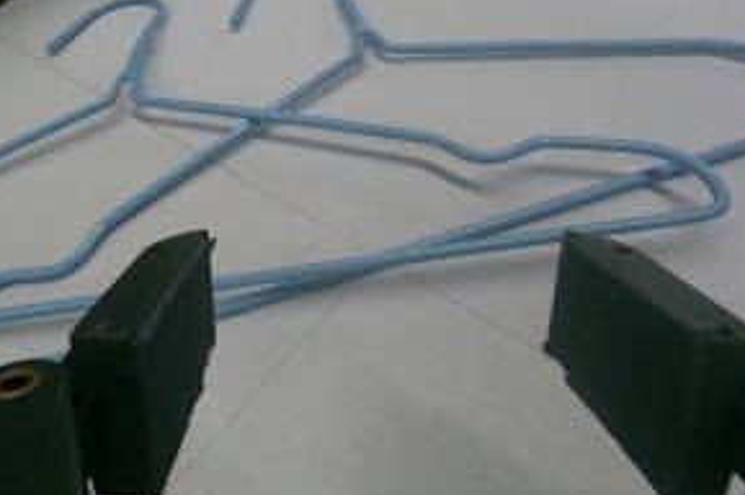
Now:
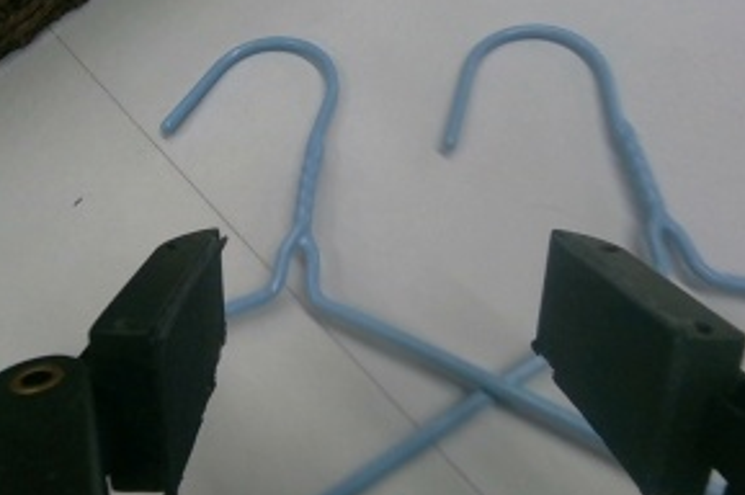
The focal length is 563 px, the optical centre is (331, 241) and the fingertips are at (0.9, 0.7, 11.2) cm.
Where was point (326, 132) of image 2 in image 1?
[155, 34]
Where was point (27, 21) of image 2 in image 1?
out of view
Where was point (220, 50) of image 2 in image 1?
[90, 8]
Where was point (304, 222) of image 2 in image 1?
[136, 72]
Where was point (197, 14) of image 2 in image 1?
out of view
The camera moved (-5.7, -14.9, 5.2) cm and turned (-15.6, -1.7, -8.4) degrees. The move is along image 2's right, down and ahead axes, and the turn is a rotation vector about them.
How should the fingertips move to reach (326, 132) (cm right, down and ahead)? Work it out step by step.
In image 1: (155, 34)
Lens distortion: small
Without the rotation = (155, 34) rotated by (15.6, 1.7, 8.4) degrees = (195, -189)
Disparity in y = -189 − 132 = -321 px
Pixels from centre = -189 − 241 = -430 px
Depth = (focal length × move down − pixels from centre × move ahead) / disparity = (563 × (-14.9) − (-430) × 5.2) / (-321) = (-8388.7 − (-2236)) / (-321) = -6152.7 / (-321) = 19.2 cm
Right of the camera = (x − centre x) × depth / focal length = (326 − 331) × 19.2 / 563 = -0.2 cm
Down from the camera = (y − centre y) × depth / focal length = (132 − 241) × 19.2 / 563 = -3.7 cm
Offset = (right, down, depth) − fingertips = (-0.2, -3.7, 19.2) − (0.9, 0.7, 11.2) = (-1.1, -4.4, 8.0) cm
Between the fingers? no
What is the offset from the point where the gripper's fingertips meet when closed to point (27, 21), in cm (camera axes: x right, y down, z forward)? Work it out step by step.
In image 1: out of view, so can't triangulate
Depth ≈ 20.7 cm
Right of the camera ≈ -11.3 cm
Down from the camera ≈ -8.2 cm
Offset = (right, down, depth) − fingertips = (-11.3, -8.2, 20.7) − (0.9, 0.7, 11.2) = (-12.2, -8.9, 9.5) cm
Between the fingers? no
